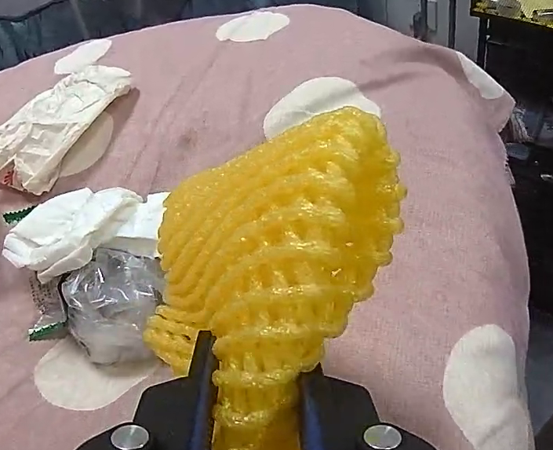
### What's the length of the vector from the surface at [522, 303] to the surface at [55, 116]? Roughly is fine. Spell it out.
Thirty-two centimetres

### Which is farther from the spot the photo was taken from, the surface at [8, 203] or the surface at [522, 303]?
The surface at [8, 203]

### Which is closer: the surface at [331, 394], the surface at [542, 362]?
The surface at [331, 394]

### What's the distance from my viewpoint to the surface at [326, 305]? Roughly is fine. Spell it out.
Nine centimetres

